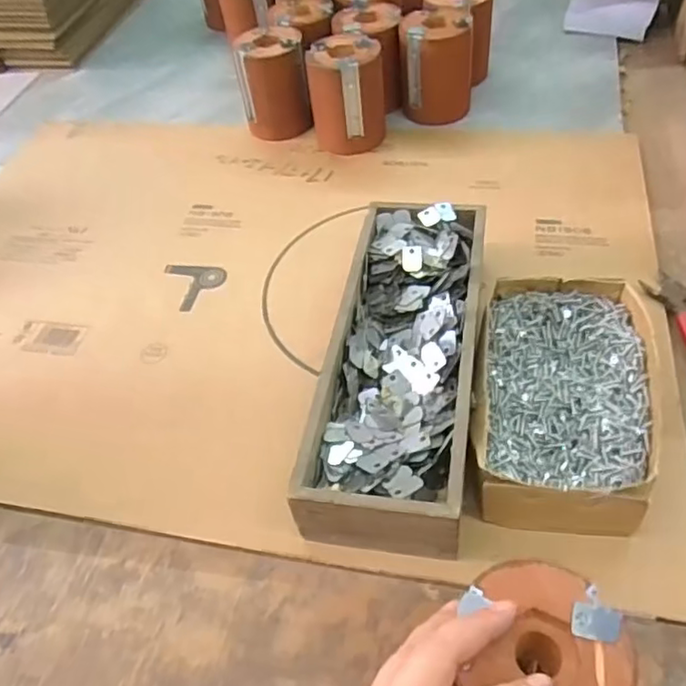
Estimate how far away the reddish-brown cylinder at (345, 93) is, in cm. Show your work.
Edge pixels: (340, 34), (355, 154)
Physical span ~ 13.1 cm
Span in pixels = sqrt((355 - 340)**2 + (154 - 34)**2) = 121 px
Focal length ~ 620 px
Distance = focal length * physical span / span in pixels = 620 * 13.1 / 121 = 67.1 cm
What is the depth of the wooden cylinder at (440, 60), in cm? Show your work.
Edge pixels: (435, 9), (435, 125)
Physical span ~ 13.1 cm
Span in pixels = 125 - 9 = 116 px
Distance = focal length * physical span / span in pixels = 620 * 13.1 / 116 = 70.0 cm
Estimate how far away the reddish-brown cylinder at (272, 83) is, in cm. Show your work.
Edge pixels: (264, 27), (279, 140)
Physical span ~ 13.1 cm
Span in pixels = sqrt((279 - 264)**2 + (140 - 27)**2) = 114 px
Distance = focal length * physical span / span in pixels = 620 * 13.1 / 114 = 71.2 cm
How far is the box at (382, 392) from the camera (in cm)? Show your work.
Edge pixels: (403, 203), (369, 549)
Physical span ~ 25.7 cm
Span in pixels = sqrt((403 - 369)**2 + (549 - 203)**2) = 348 px
Distance = focal length * physical span / span in pixels = 620 * 25.7 / 348 = 45.8 cm
